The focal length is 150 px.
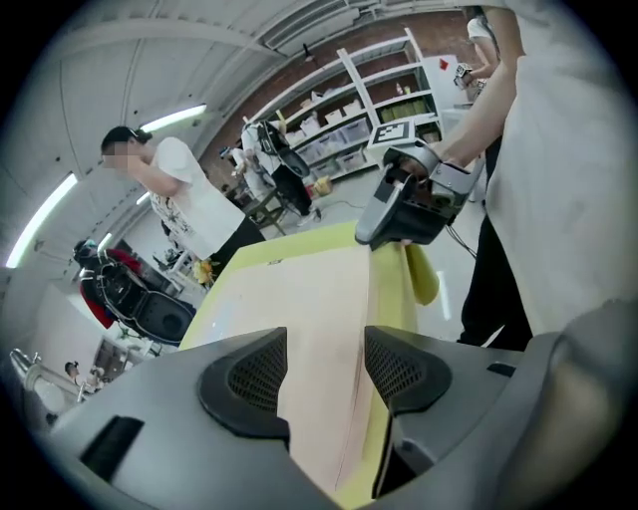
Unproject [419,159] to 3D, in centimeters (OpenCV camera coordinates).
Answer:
(10.7, -10.8, 13.7)

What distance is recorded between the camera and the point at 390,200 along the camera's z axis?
156 mm

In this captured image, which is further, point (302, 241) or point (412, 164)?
point (302, 241)

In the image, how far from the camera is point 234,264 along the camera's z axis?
1.681ft

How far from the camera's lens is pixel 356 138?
79.71 inches

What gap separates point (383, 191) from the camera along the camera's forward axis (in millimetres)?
161

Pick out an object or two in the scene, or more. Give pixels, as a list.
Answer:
- narrow strip (394, 300)

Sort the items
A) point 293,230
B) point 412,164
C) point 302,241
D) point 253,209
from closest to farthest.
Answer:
point 412,164 → point 302,241 → point 253,209 → point 293,230

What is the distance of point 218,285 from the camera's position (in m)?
0.47

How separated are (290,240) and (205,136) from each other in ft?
17.23

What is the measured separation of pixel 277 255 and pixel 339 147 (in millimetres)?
2544

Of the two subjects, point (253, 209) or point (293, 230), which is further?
point (293, 230)

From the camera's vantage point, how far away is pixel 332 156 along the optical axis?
2.35m

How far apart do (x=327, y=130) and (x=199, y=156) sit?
13.947 ft

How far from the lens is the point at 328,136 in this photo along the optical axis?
2068 millimetres

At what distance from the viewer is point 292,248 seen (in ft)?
1.33

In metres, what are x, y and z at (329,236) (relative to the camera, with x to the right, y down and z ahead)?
(0.013, -0.048, 0.371)

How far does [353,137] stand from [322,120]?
65.5 centimetres
